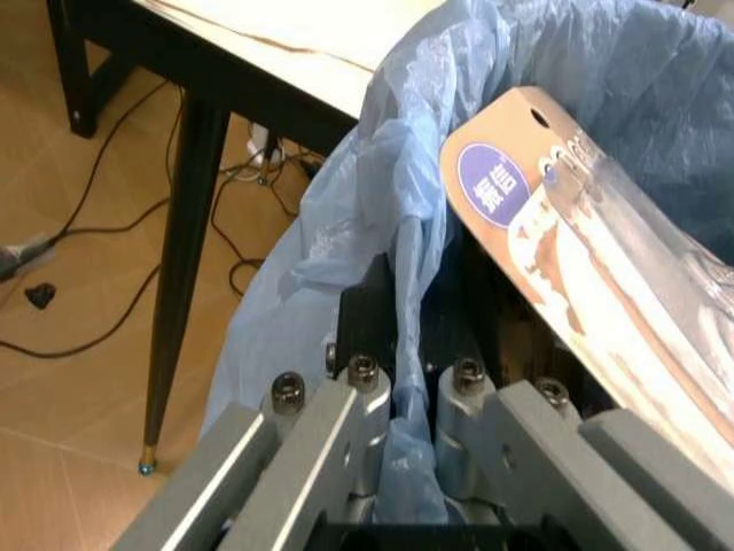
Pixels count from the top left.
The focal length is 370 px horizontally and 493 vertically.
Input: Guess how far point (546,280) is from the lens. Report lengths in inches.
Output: It's roughly 3.8 inches from the lens.
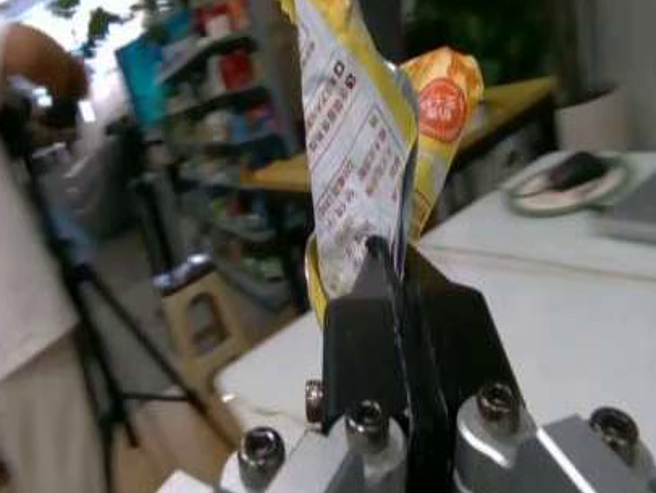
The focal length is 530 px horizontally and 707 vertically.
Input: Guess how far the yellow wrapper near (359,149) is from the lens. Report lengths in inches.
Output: It's roughly 5.5 inches from the lens.
